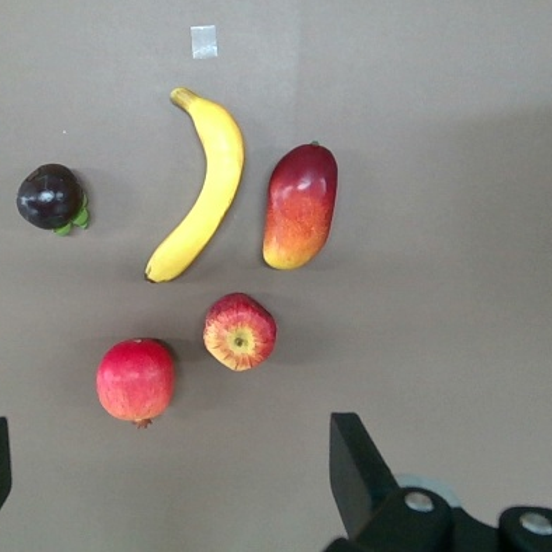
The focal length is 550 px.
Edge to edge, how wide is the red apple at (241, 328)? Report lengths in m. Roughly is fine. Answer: ~0.07 m
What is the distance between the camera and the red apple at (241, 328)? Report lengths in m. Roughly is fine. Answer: ~0.50 m
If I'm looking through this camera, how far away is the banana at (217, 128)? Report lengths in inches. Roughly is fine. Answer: ~20 in
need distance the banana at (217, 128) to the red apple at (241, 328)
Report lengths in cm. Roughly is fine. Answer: ~19 cm
